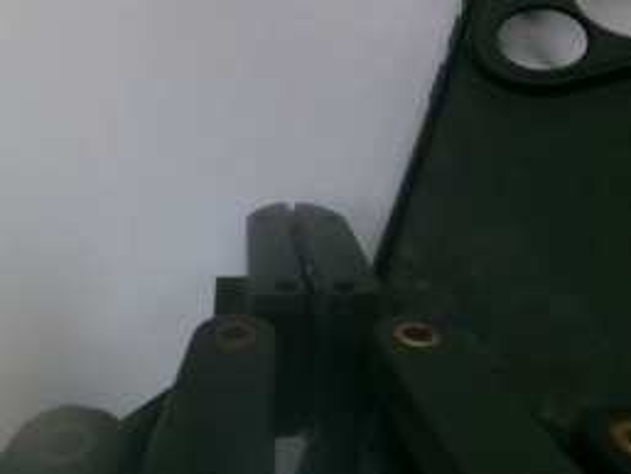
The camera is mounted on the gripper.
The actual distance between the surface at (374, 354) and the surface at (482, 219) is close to 3.9 cm.
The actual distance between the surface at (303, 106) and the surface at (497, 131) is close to 5.1 cm.
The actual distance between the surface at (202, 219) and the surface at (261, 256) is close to 4.6 cm.
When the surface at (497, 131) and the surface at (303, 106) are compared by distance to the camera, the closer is the surface at (497, 131).
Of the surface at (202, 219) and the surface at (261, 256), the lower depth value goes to the surface at (261, 256).
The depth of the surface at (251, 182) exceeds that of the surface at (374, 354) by 5.9 cm.
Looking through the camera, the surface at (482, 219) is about 9.7 cm away.
